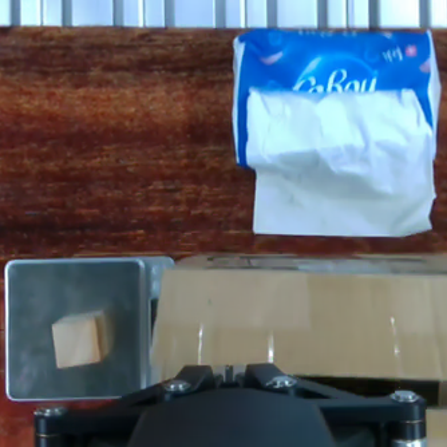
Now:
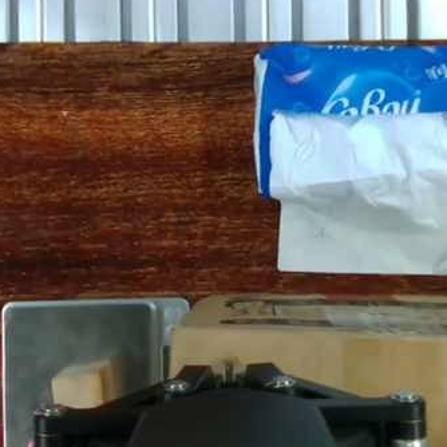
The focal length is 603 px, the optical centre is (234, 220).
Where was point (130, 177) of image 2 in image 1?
[121, 149]
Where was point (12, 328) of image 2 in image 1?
[15, 283]
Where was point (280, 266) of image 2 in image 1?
[255, 229]
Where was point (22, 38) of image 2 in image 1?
[23, 22]
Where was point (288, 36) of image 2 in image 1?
[263, 23]
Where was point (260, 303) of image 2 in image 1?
[237, 258]
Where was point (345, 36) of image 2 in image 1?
[314, 23]
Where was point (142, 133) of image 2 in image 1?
[132, 109]
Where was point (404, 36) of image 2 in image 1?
[366, 24]
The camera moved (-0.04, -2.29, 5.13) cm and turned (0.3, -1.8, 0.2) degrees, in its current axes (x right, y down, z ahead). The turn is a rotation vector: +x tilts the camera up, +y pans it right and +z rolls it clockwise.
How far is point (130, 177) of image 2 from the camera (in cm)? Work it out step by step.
Match in image 1: (121, 149)
Lens distortion: small
Without the rotation = (121, 149) rotated by (-0.3, 1.8, -0.2) degrees = (140, 153)
Shift in y = 153 - 177 = -24 px
Pixels from centre = 153 - 220 = -67 px
Depth = (focal length * move down - pixels from centre * move ahead) / shift = (603 * (-2.29) - (-67) * 5.13) / (-24) = (-1380.87 - (-343.71)) / (-24) = -1037.16 / (-24) = 43.2 cm
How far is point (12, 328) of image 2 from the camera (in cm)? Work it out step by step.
Match in image 1: (15, 283)
Lens distortion: small
Without the rotation = (15, 283) rotated by (-0.3, 1.8, -0.2) degrees = (36, 286)
Shift in y = 286 - 328 = -42 px
Pixels from centre = 286 - 220 = 66 px
Depth = (focal length * move down - pixels from centre * move ahead) / shift = (603 * (-2.29) - 66 * 5.13) / (-42) = (-1380.87 - 338.58) / (-42) = -1719.45 / (-42) = 40.9 cm
